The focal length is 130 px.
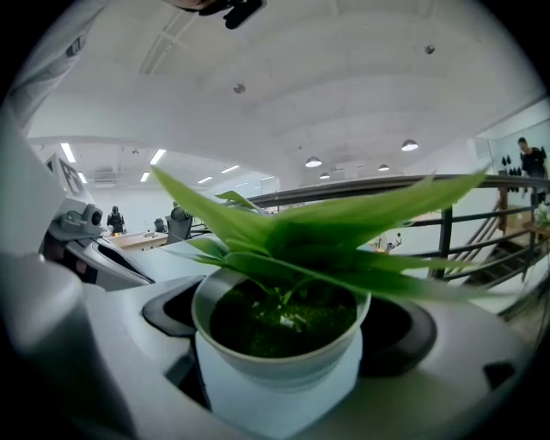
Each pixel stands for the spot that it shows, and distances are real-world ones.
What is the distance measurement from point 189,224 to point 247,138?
3241mm

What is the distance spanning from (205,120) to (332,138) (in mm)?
4423

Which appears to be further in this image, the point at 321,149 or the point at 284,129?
the point at 321,149

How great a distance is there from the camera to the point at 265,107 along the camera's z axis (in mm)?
2907

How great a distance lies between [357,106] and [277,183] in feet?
13.689

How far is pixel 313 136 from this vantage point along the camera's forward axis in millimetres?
4317

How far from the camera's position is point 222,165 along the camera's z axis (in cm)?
547.6

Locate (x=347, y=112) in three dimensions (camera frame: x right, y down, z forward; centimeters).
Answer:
(205.2, -311.8, 299.8)

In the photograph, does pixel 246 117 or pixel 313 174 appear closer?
pixel 246 117

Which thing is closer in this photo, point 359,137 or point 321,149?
point 359,137

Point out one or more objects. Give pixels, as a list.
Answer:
- white pot (275, 379)

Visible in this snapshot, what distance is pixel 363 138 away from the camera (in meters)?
4.190

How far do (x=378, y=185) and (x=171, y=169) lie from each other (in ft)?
22.400

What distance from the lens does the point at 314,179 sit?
6.984m

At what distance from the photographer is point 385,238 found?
19.928 feet

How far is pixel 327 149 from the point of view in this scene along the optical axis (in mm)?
5211

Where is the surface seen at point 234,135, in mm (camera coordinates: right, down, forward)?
(-1161, -2062, 2906)

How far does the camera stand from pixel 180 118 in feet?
5.455
